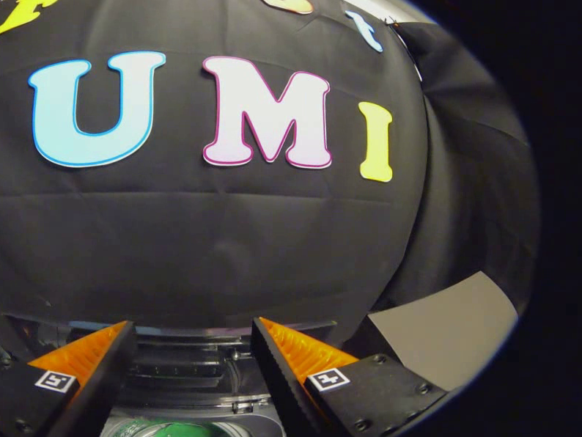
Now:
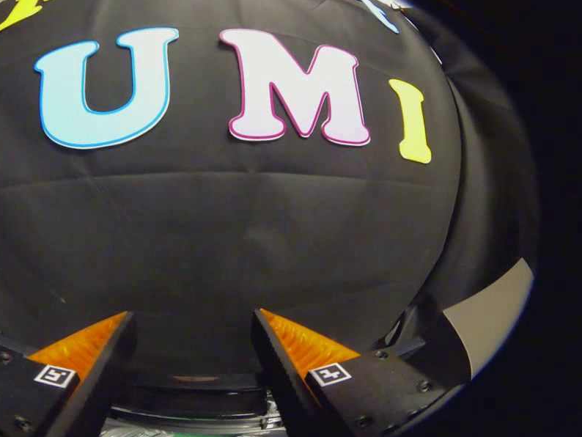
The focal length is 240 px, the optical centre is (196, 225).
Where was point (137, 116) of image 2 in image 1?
[122, 139]
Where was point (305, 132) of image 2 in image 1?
[270, 157]
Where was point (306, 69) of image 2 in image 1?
[278, 97]
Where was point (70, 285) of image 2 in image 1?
[54, 290]
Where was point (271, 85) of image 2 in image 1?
[243, 113]
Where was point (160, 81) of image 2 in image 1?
[145, 107]
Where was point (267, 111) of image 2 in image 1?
[238, 139]
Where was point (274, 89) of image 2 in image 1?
[246, 118]
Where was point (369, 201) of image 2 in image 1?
[327, 217]
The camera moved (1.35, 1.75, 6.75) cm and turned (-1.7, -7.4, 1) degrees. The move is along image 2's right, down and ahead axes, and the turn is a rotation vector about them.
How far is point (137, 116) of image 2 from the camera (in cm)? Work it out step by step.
In image 1: (122, 139)
Lens distortion: too large to triangulate
Depth by eye ≈ 39.9 cm
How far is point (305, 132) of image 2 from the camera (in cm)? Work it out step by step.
In image 1: (270, 157)
Lens distortion: too large to triangulate
Depth by eye ≈ 42.7 cm
